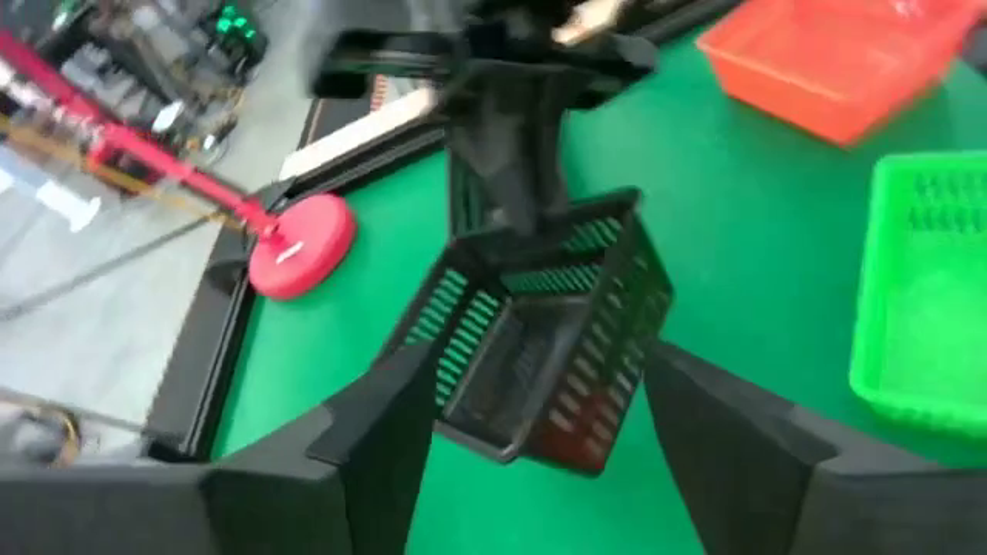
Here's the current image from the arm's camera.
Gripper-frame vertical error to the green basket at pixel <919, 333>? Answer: Move the gripper 6.9 centimeters down.
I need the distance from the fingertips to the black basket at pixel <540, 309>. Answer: Approximately 17.8 centimeters.
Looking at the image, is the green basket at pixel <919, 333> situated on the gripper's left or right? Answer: Hmm, right.
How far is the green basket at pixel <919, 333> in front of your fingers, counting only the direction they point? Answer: Still 16.1 centimeters.
